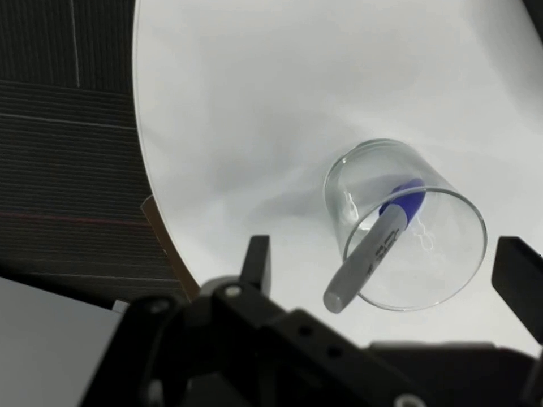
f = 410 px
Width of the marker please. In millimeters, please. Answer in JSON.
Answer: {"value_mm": 16}
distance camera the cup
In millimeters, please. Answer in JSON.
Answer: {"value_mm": 289}
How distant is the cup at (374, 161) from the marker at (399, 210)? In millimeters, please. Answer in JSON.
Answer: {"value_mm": 45}
